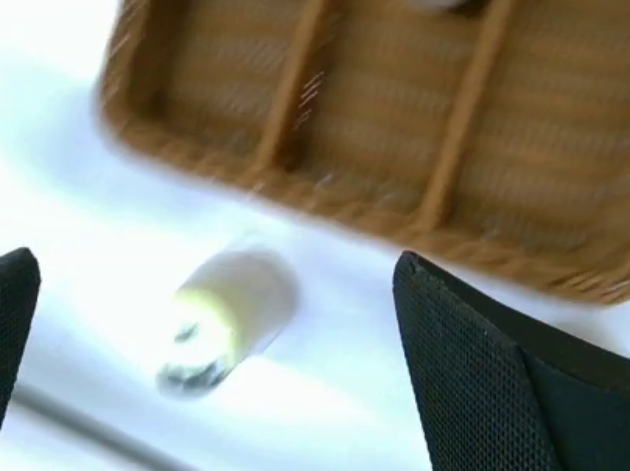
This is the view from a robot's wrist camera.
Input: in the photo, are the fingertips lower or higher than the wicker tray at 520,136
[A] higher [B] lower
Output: [B] lower
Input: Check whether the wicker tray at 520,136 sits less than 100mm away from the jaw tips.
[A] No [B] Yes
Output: [A] No
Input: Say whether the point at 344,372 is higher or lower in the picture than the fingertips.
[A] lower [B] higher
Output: [A] lower
